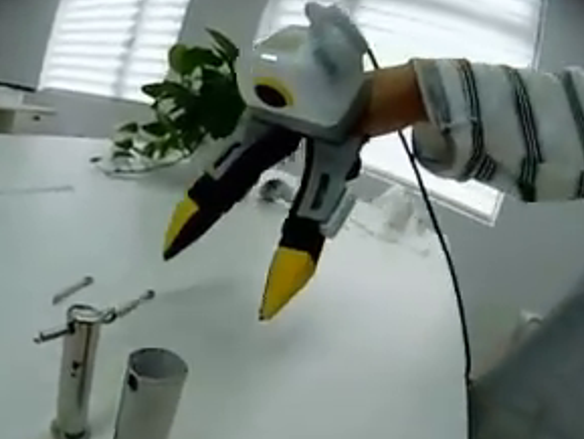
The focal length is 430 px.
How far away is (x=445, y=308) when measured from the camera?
2.067 ft

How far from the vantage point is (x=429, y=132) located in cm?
32.6

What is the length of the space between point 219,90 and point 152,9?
2.808 meters

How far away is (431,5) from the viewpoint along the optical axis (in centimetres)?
232.3

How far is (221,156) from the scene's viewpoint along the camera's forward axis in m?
0.312

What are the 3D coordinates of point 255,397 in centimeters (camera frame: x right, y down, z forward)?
(-1.9, 10.4, 23.5)

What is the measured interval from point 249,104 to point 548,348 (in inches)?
12.16

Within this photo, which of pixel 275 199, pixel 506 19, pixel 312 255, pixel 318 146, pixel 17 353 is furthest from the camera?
pixel 506 19

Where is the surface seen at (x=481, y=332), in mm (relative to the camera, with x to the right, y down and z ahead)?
(1130, 587, 2263)

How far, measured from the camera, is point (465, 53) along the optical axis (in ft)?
7.463

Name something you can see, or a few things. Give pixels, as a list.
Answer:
- striped sleeve [576, 118]

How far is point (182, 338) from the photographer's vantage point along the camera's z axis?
0.272 metres

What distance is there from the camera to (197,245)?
0.488 metres

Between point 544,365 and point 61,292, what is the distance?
1.274 ft

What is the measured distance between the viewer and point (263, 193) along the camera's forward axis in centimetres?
102.7

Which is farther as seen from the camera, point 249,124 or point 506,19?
point 506,19

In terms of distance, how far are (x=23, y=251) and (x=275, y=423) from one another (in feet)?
0.855

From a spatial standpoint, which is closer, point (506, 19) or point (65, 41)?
point (506, 19)
